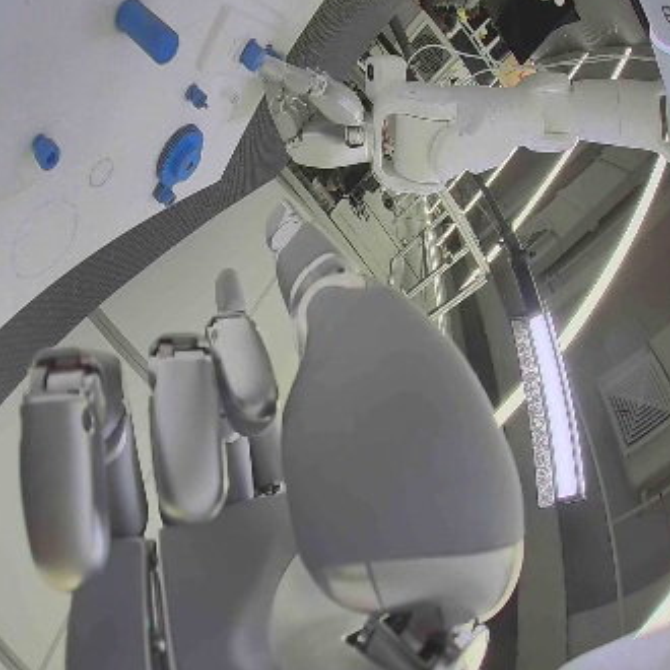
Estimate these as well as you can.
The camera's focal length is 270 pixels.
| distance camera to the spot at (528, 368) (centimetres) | 59.0 |
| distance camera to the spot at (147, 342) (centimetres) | 86.0 |
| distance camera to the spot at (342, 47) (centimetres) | 42.9 |
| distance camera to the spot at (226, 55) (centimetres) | 19.2 |
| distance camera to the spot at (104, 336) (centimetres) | 76.0 |
